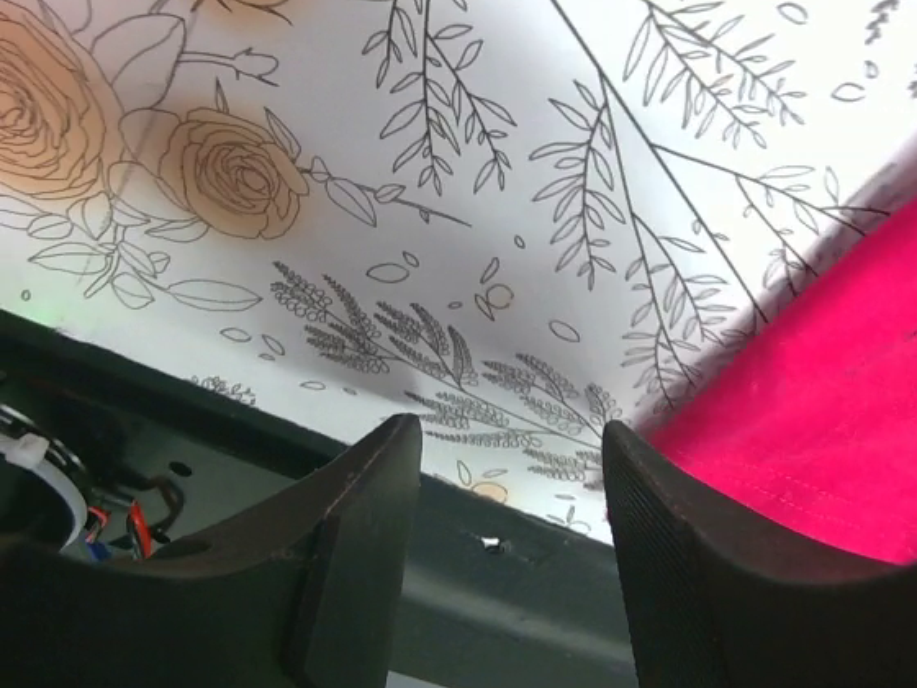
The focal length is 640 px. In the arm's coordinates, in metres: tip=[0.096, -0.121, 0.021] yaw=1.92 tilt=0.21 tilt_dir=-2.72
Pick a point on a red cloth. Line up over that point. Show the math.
Red cloth: pixel (878, 421)
Going straight down, the gripper lands at: (506, 405)
Gap right in the picture ≈ 0.083 m
Gap up in the picture ≈ 0.007 m, ignoring height (the point only appears below the landing spot because of the viewpoint)
Picture right, in the arm's axes = (cos(yaw), sin(yaw)) = (cos(1.92), sin(1.92)) = (-0.342, 0.940)
Picture up, in the arm's axes = (-sin(yaw), cos(yaw)) = (-0.940, -0.342)
Move = gap right × picture right + gap up × picture up = 0.083 × (-0.342, 0.940) + 0.007 × (-0.940, -0.342) = (-0.035, 0.076) m
New position = tip + move = (0.096, -0.121) + (-0.035, 0.076) = (0.061, -0.045) m
Distance to move = √((-0.035)² + 0.076²) = 0.084 m
Lined up before the move (within 0.02 m)? 0.084 ≥ 0.02, so no
